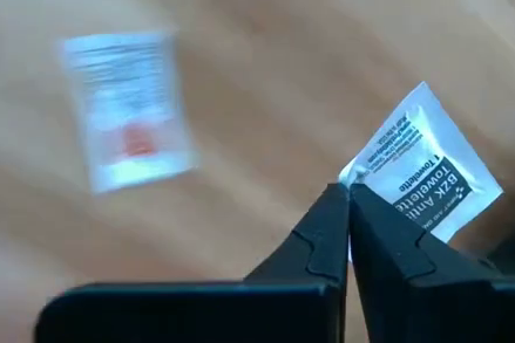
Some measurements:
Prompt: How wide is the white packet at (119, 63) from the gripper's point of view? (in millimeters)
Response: About 42 mm, judging by the image.

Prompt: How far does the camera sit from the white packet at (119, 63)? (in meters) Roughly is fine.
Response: 0.15 m or so.

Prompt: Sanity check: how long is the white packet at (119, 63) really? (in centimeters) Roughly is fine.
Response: It measures roughly 6 cm.

